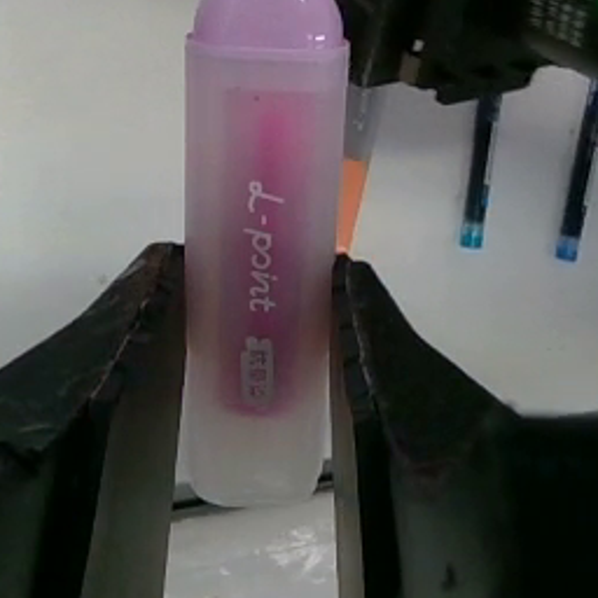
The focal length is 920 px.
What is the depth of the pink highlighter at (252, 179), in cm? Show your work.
Physical size ≈ 2.3 cm
Edge pixels: (185, 178), (339, 181)
Size in pixels = √((339 − 185)² + (181 − 178)²) = 154 px
Depth = focal length × physical size / size in pixels = 920 × 2.3 / 154 = 13.7 cm
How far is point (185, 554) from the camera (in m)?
0.36
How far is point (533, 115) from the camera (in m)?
0.44
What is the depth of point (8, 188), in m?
0.35
